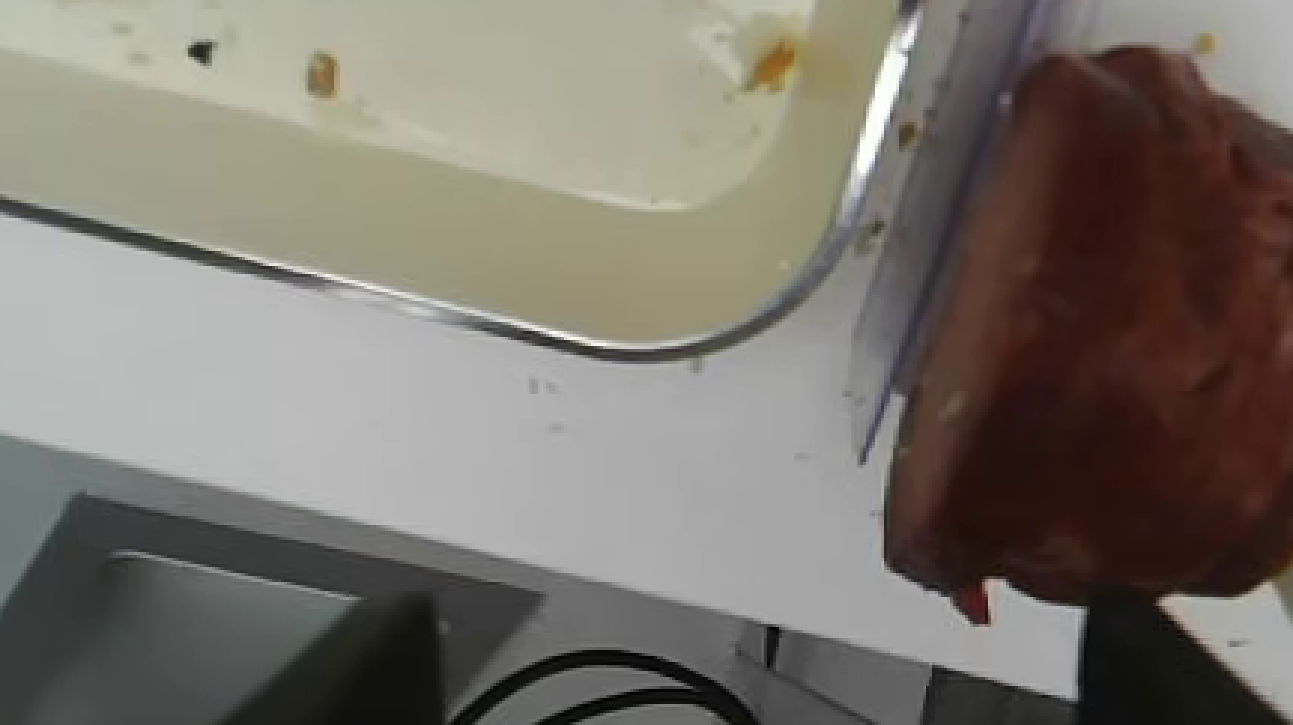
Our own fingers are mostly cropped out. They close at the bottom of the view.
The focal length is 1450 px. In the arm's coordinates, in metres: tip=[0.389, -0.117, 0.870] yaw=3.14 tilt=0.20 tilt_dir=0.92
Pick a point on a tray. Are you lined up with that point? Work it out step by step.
Tray: at (550, 308)
Spot straight below the gripper: (831, 267)
Gap right in the picture ~ -0.038 m
Gap up in the picture ~ -0.010 m
Picture right, in the arm's axes = (cos(yaw), sin(yaw)) = (cos(3.14), sin(3.14)) = (-1.000, 0.002)
Picture up, in the arm's axes = (-sin(yaw), cos(yaw)) = (-0.002, -1.000)
Move = gap right * picture right + gap up * picture up = -0.038 * (-1.000, 0.002) + (-0.010) * (-0.002, -1.000) = (0.038, 0.010) m
New position = tip + move = (0.389, -0.117) + (0.038, 0.010) = (0.427, -0.107) m
Length of the move = sqrt(0.038**2 + 0.010**2) = 0.039 m
Lined up (within 0.02 m)? 0.039 >= 0.02, so no
